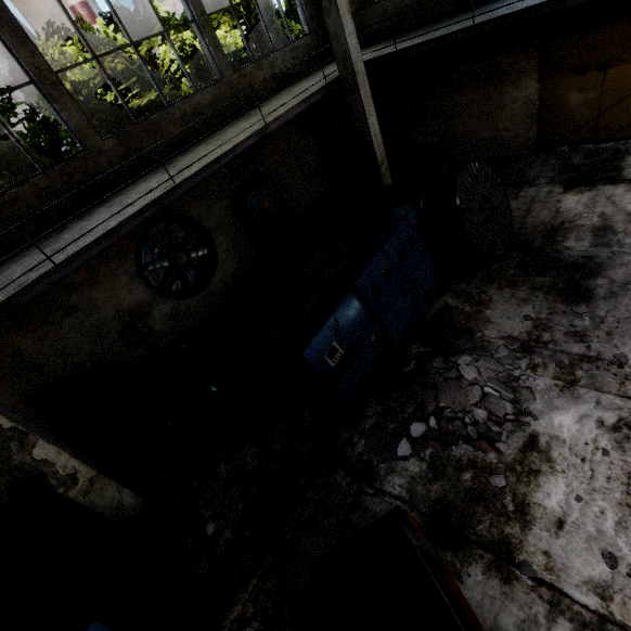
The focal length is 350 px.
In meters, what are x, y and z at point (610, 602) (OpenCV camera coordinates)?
(3.03, 2.92, 3.60)

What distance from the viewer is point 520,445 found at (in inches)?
193

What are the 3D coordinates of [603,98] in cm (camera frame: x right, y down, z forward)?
(758, -573, 879)

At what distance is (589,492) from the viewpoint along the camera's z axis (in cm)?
427

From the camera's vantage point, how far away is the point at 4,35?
19.4 feet

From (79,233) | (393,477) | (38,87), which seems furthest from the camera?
(38,87)

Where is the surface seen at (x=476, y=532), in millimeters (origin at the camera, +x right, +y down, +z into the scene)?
(2024, 2713, 4410)

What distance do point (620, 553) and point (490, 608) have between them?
1535mm

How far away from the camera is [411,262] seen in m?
6.71

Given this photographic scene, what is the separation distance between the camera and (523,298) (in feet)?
21.9

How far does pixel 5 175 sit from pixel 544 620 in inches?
979

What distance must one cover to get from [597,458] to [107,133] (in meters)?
17.5

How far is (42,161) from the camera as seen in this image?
17220 millimetres

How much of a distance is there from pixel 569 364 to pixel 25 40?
10.8 metres

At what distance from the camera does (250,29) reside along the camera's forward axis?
17354mm

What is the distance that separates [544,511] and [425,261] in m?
4.45

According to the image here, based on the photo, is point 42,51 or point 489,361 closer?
point 489,361

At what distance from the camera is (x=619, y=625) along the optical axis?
3480mm

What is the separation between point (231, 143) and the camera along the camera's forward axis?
706cm

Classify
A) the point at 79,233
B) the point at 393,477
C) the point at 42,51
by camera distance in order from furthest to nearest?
the point at 42,51 → the point at 79,233 → the point at 393,477

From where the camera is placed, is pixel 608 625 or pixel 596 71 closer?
pixel 608 625

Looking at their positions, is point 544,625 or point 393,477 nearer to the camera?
point 544,625

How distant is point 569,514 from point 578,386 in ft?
6.13
